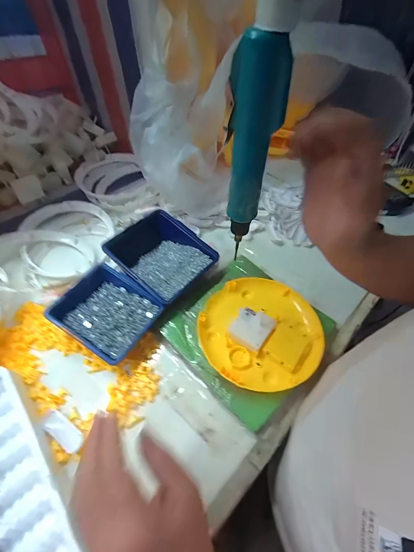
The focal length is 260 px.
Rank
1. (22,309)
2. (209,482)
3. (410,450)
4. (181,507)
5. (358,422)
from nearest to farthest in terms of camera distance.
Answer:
(181,507) < (410,450) < (358,422) < (209,482) < (22,309)

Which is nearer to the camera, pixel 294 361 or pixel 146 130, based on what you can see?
pixel 294 361

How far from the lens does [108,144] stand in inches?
28.85

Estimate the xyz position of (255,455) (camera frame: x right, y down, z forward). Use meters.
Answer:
(0.062, 0.230, 0.333)

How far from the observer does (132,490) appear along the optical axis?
7.98 inches

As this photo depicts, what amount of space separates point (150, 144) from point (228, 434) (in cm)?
49.7

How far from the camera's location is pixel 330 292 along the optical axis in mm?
505

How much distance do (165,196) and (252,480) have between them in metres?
0.51

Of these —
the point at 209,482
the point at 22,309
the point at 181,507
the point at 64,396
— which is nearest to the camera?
the point at 181,507

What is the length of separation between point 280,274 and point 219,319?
7.05 inches

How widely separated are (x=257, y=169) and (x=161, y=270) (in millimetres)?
268

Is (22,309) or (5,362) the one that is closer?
(5,362)

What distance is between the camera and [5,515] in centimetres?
28.2

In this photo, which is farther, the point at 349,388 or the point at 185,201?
the point at 185,201

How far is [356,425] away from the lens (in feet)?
0.91

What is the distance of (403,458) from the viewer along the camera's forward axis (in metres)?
0.24

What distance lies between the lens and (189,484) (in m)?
0.23

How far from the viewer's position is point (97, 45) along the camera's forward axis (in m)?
0.58

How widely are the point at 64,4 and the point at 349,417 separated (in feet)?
3.07

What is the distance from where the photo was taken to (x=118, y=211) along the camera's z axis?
59.5 centimetres

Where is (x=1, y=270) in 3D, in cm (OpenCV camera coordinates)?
(-35.7, -0.9, 45.2)

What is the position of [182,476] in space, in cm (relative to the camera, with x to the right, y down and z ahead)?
(-2.2, 17.7, 23.1)

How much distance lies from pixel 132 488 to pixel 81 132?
81.6 centimetres
